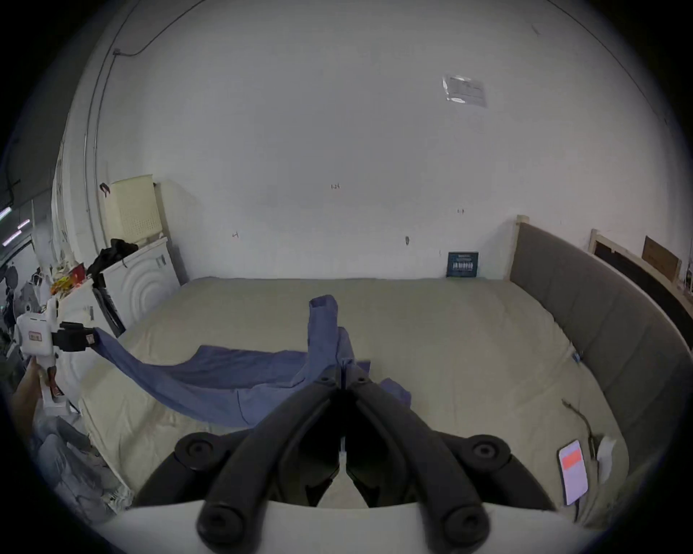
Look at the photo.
nearest to cam (pixel 463,377|pixel 192,347):
pixel 463,377
depth of pixel 216,260:
120 centimetres
depth order pixel 196,220 vs pixel 231,150 - farther:
pixel 196,220
distance camera to pixel 356,178:
88 centimetres
camera-to-pixel 316,113 distance:
76 centimetres
direct distance pixel 216,260–pixel 196,220:
31 centimetres
